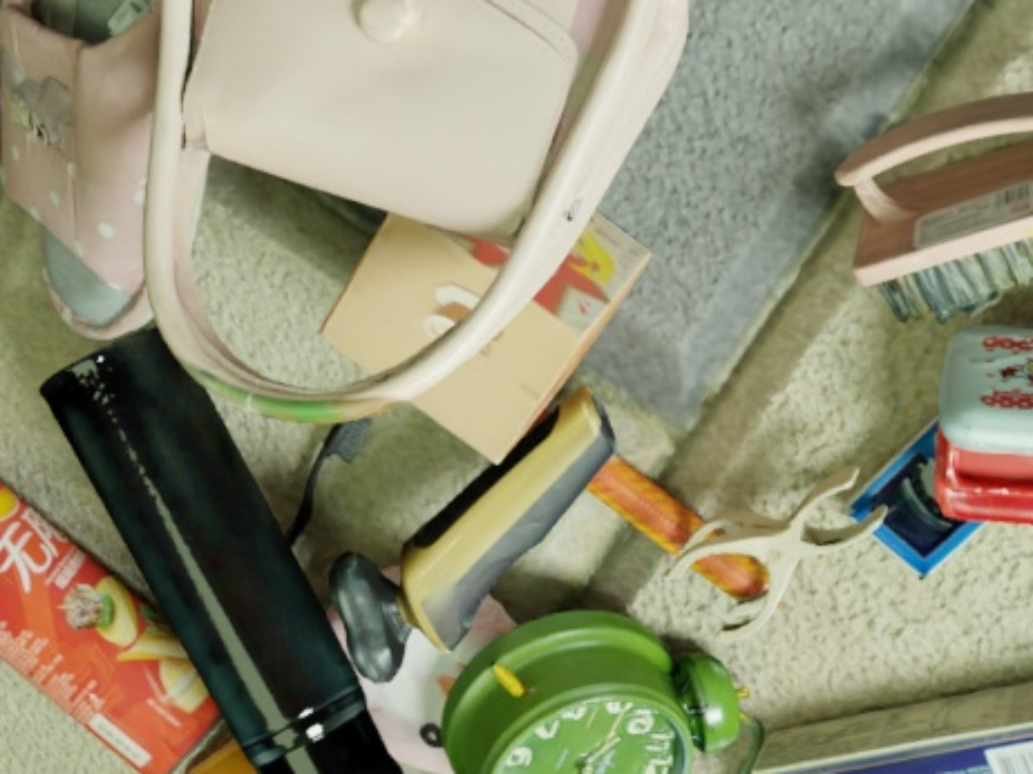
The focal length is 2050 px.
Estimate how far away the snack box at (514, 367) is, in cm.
86.3
